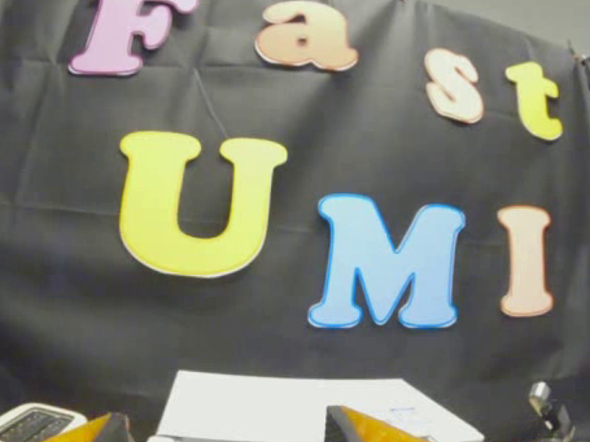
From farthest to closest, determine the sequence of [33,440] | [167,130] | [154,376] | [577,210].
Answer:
1. [577,210]
2. [167,130]
3. [154,376]
4. [33,440]

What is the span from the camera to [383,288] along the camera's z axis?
89.9cm

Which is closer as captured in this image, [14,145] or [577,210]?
[14,145]

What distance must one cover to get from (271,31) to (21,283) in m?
0.901

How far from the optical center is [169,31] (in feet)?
3.013

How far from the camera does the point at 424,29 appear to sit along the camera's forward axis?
3.508ft

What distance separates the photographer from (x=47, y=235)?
2.408 feet

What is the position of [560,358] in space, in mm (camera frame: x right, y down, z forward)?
(743, 402, 900)

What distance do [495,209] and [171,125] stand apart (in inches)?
32.56

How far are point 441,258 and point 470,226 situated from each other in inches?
4.89

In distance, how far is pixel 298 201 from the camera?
899 millimetres

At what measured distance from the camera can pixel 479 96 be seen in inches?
41.35

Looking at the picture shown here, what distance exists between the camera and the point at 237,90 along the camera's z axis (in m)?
0.916

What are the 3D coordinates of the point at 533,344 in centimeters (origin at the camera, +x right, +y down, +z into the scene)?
(64.0, 34.9, 91.4)

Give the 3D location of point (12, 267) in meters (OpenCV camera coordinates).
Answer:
(-0.569, 0.107, 0.696)

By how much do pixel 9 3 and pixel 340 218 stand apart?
1116 mm

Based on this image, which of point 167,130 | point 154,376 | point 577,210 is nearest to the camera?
point 154,376

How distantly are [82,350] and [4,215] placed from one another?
1.192 feet

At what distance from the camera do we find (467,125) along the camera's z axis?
1.022 m

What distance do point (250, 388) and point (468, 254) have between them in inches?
24.62

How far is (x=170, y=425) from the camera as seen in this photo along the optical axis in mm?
434

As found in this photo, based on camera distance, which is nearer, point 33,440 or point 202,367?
point 33,440

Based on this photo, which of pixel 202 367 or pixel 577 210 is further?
pixel 577 210
